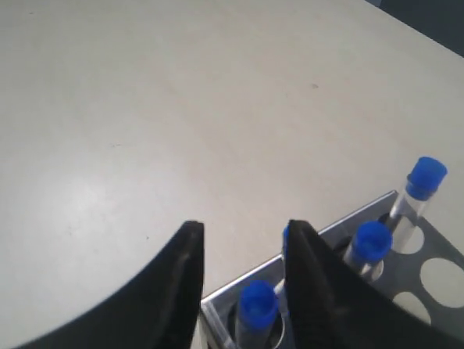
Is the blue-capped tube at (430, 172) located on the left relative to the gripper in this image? No.
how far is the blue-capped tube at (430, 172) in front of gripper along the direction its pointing 3.9 cm.
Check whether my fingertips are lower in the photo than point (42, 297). No.
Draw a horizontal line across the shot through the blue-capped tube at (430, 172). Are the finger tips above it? No.
